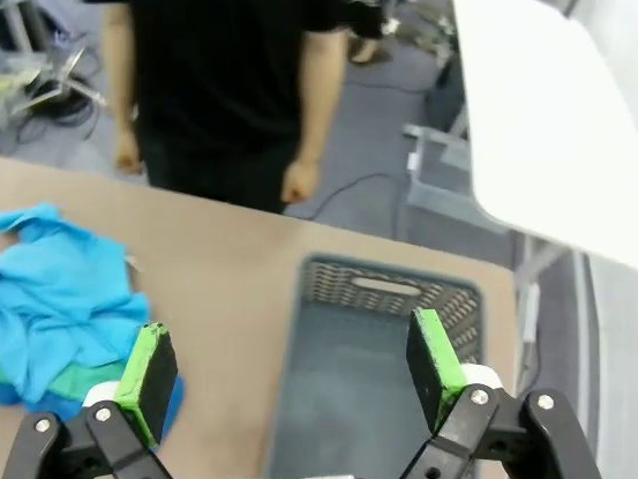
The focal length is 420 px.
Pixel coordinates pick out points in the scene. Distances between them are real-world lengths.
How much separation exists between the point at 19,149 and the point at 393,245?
1980mm

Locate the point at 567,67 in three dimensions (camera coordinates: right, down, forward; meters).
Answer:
(0.763, -0.520, 1.048)

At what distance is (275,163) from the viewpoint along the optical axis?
78.1 cm

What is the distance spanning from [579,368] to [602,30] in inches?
71.19

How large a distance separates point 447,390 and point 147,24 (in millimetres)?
655

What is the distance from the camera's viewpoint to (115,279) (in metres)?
0.48

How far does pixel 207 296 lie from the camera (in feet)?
1.83

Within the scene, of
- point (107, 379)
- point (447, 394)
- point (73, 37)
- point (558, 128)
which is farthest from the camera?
point (73, 37)

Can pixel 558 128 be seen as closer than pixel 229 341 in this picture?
No

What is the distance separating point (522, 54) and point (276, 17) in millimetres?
838

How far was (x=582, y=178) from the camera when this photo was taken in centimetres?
79.7

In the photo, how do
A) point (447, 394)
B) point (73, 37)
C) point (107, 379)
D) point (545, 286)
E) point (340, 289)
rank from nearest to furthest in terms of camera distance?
point (447, 394) < point (107, 379) < point (340, 289) < point (545, 286) < point (73, 37)

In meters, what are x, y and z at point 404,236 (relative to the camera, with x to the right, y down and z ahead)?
(0.358, -0.014, 1.732)

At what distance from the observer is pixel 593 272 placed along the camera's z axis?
172.0cm

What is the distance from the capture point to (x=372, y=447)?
19.00 inches

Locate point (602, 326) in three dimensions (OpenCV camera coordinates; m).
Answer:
(1.275, 0.387, 1.549)

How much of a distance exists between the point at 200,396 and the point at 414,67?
235.6 centimetres

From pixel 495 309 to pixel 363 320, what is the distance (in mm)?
216

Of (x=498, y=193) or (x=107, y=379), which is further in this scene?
(x=498, y=193)

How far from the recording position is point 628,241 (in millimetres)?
728

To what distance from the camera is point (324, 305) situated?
0.57 m

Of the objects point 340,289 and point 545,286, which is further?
point 545,286

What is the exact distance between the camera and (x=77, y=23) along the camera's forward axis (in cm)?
226.0
